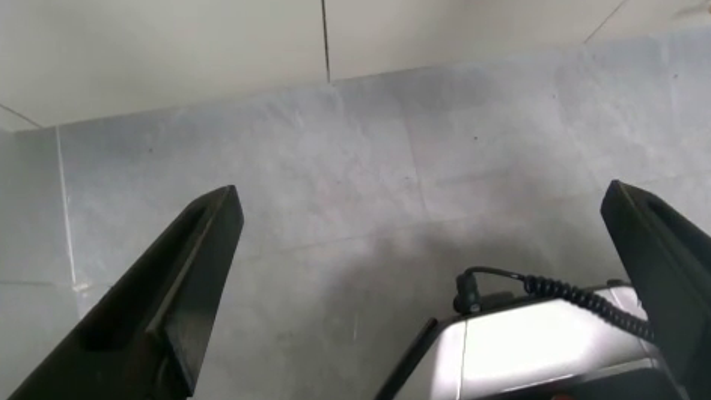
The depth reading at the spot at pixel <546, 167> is 815mm.
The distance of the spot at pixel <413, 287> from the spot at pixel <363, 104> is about 317mm.
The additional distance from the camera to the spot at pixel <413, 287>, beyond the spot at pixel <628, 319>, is 249mm.
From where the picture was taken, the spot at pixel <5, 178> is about 658mm away.
